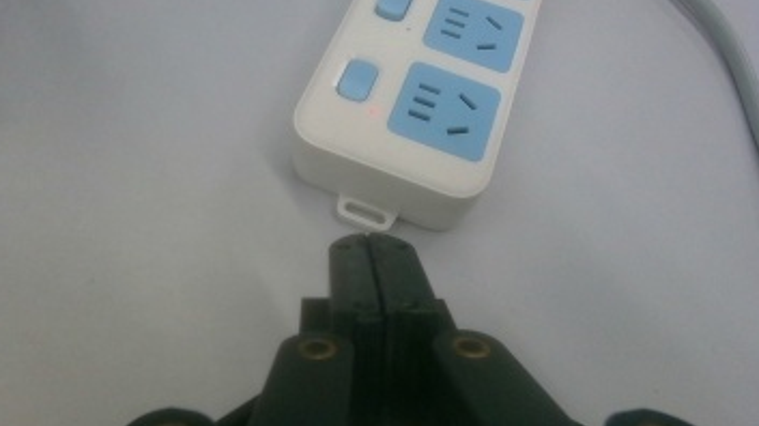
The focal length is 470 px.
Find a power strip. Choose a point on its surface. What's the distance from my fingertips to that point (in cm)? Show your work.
Where the fingertips would meet: pixel (363, 268), depth ≈ 11.2 cm
Power strip: pixel (407, 100), depth ≈ 16.6 cm
Ahead = object depth - fingertip depth = 16.6 - 11.2 = 5.4 cm
Right of the fingertips ≈ 2.0 cm
Down from the fingertips ≈ -5.6 cm
Straight-line distance = √(ahead² + right² + down²) = √(5.4² + 2.0² + (-5.6)²) = 8.0 cm
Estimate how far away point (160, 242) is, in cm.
17.1
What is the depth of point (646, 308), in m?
0.175
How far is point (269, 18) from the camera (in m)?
0.217
